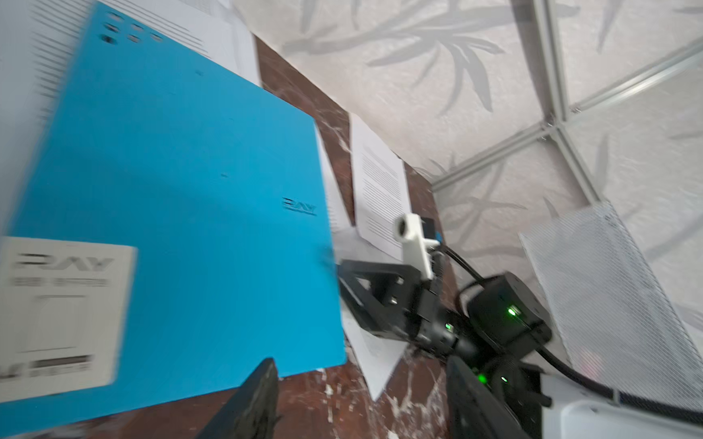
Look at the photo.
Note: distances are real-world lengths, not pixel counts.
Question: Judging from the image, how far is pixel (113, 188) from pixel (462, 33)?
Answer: approx. 58.7 cm

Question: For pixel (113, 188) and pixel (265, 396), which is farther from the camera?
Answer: pixel (113, 188)

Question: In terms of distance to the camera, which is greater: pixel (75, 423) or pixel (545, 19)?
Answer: pixel (545, 19)

